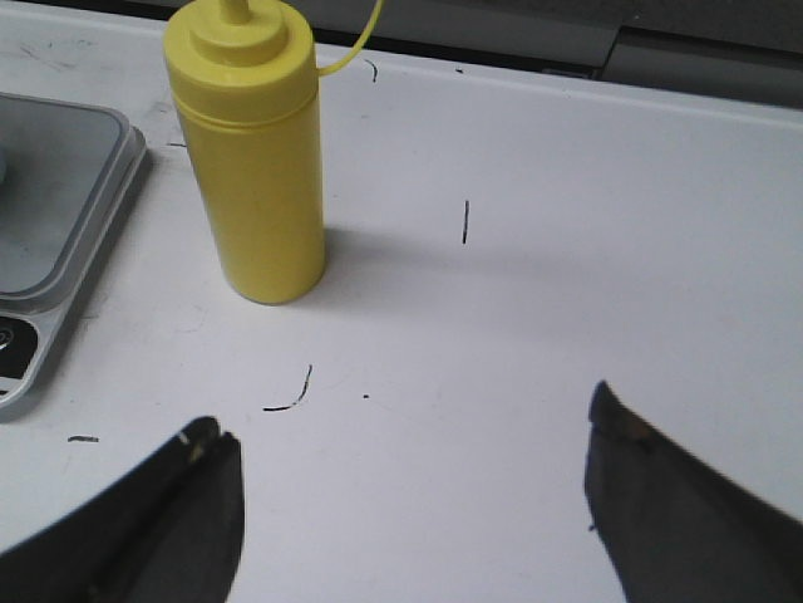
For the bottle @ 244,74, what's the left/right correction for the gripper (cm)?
6.4 centimetres left.
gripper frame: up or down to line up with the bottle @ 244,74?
Up.
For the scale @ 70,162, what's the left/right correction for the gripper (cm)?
20.0 centimetres left.
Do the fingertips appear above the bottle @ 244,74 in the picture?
No.
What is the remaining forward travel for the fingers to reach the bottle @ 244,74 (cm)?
15.6 centimetres.
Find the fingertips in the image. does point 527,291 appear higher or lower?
Higher.
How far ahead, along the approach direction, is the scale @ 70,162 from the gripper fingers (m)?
0.274 metres.
